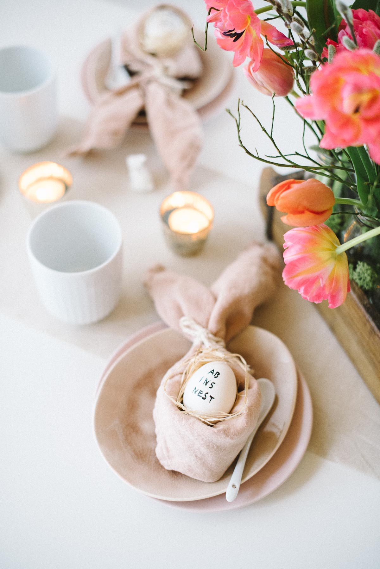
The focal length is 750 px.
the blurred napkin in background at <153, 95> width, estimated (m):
0.10
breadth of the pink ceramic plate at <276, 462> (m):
0.18
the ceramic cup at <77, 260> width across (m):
0.09
